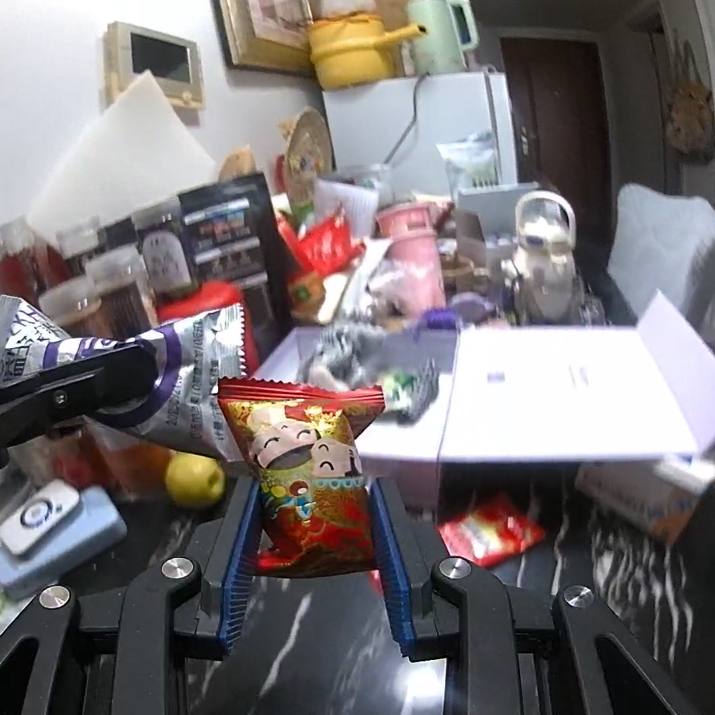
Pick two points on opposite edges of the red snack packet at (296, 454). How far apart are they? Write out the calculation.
True size ≈ 5.6 cm
Edges: (290, 576), (301, 384)
Apparent size = sqrt((301 - 290)^2 + (576 - 384)^2) = 192 px
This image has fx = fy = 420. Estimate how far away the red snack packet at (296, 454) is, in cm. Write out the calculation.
Depth = focal length * true size / apparent size = 420 * 5.6 / 192 = 12.2 cm
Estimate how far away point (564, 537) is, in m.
0.28
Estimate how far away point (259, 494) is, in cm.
11.0
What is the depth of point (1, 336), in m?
0.14
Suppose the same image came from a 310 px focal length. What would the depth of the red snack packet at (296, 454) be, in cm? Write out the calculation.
Depth = focal length * true size / apparent size = 310 * 5.6 / 192 = 9.0 cm
